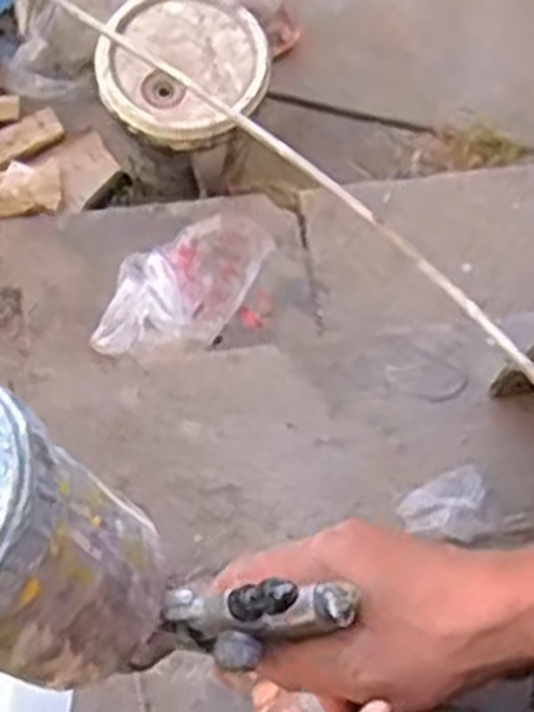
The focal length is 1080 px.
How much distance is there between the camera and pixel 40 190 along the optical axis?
1.87m

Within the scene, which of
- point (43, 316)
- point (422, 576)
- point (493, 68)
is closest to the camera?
point (422, 576)

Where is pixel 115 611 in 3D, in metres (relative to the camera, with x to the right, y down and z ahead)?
(-0.058, 0.098, 0.402)

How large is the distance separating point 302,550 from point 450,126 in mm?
1544

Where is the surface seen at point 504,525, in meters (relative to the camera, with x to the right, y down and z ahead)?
(0.313, 0.227, 1.451)

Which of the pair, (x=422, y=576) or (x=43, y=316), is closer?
(x=422, y=576)

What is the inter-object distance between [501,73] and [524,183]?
0.24 m

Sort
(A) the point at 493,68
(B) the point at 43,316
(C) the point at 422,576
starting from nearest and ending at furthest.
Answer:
(C) the point at 422,576, (B) the point at 43,316, (A) the point at 493,68

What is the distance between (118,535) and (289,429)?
1085 millimetres

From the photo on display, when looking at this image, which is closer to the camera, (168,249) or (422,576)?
(422,576)

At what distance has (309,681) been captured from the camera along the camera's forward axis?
473 mm

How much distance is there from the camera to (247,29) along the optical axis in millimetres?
1739

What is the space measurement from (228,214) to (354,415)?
43.5 cm

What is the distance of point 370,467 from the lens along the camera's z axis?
1494mm

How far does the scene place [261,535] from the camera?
4.753 ft

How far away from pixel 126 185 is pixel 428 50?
57.4 centimetres

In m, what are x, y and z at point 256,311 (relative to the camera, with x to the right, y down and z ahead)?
(-0.019, -0.066, 1.684)

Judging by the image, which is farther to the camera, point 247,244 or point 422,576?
point 247,244

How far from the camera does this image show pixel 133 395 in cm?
146.7

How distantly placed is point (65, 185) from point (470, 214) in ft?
2.26

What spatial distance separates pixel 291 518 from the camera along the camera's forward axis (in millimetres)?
1463

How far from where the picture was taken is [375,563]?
0.47m

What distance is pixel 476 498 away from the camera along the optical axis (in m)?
1.44
